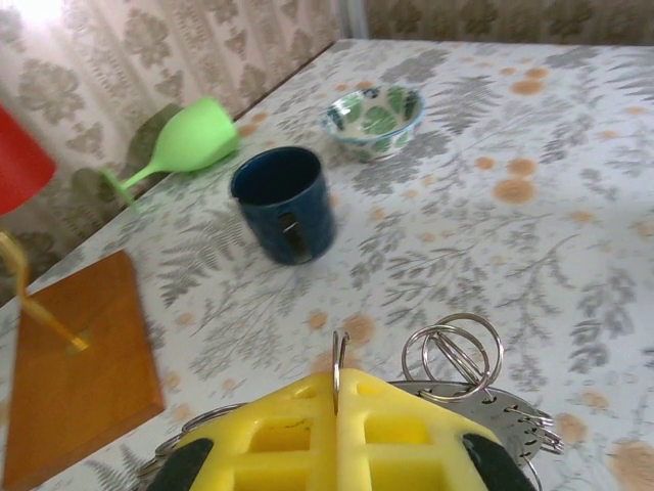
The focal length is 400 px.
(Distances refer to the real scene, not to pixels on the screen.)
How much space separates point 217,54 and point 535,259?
53.7 centimetres

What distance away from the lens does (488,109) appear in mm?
517

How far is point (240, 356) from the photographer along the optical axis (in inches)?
13.49

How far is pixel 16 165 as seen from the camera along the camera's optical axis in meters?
0.286

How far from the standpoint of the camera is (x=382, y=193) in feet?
1.470

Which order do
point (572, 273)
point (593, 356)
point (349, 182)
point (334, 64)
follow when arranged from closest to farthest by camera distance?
1. point (593, 356)
2. point (572, 273)
3. point (349, 182)
4. point (334, 64)

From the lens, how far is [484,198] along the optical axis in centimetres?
40.8

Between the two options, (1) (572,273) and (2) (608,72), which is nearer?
(1) (572,273)

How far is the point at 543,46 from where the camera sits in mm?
603

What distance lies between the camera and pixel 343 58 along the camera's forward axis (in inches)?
28.79

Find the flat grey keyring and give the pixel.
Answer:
(498, 411)

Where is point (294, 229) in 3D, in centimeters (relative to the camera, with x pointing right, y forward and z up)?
(-3.0, 34.1, 1.4)

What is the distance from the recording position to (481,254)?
1.187 feet

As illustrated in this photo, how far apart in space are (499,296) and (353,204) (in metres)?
0.188

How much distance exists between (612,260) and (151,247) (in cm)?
47.1

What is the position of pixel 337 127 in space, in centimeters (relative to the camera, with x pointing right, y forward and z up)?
(0.9, 50.2, 15.0)

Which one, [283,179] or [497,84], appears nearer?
[283,179]

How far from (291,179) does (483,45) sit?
45.8cm
